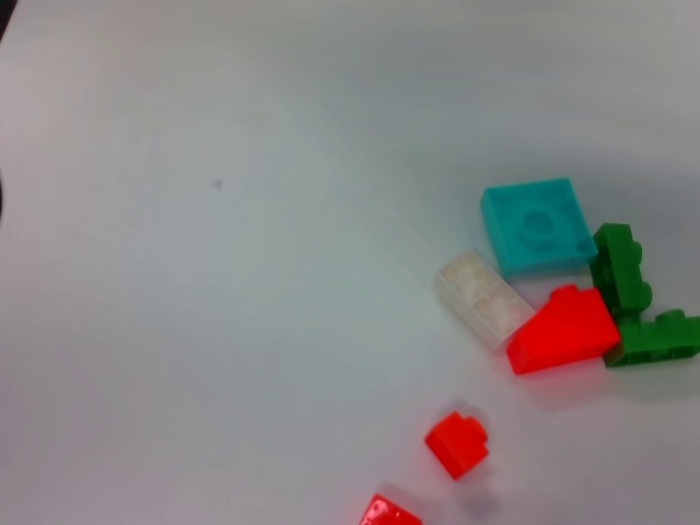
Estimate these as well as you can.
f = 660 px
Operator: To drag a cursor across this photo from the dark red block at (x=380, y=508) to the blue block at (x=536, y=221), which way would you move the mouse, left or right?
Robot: Right
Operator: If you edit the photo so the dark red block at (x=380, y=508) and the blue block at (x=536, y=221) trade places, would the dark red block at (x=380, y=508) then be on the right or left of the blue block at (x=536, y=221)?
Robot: Right
